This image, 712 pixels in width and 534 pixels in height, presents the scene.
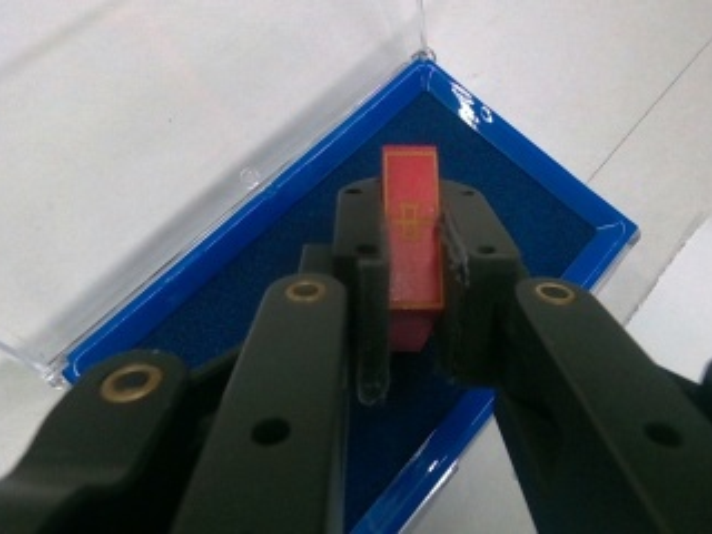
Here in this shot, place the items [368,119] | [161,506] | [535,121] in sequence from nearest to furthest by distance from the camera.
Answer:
[161,506], [368,119], [535,121]

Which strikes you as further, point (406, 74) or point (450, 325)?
point (406, 74)

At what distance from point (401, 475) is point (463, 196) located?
2.55 inches

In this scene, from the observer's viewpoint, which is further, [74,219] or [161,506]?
[74,219]

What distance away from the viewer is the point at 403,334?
10.6 centimetres

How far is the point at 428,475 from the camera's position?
11.1 cm

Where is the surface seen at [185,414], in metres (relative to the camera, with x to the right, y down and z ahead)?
(-0.022, 0.019, 0.064)

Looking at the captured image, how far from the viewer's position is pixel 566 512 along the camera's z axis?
0.203ft

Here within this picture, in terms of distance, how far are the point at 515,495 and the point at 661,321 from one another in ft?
0.23

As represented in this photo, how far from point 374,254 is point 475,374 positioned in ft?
0.10

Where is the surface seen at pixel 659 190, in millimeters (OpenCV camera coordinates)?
(102, -26, 157)

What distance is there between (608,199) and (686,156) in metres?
0.04

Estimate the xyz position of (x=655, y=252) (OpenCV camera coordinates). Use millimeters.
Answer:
(95, -5, 150)

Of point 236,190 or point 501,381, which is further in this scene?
point 236,190

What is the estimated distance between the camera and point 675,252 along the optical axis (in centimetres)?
15.0

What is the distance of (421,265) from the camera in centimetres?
10.0

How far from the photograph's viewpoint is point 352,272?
8.6cm

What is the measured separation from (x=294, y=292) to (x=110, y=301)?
0.08m

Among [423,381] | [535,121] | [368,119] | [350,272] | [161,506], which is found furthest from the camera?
[535,121]

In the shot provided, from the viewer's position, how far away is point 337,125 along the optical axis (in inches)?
5.40

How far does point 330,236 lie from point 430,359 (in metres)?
0.04

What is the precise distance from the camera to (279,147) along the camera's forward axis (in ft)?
0.51

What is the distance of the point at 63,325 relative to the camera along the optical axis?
0.435 feet
